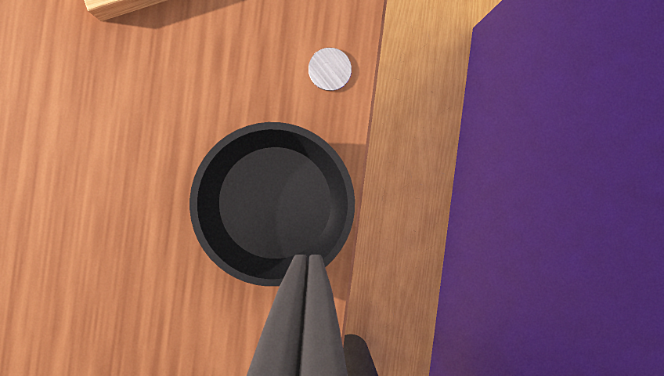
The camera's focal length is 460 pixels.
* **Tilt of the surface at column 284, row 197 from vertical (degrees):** 90
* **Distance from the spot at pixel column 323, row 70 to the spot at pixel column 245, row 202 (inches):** 3.4
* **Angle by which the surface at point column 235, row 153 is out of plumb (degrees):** 32
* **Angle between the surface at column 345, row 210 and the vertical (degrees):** 19
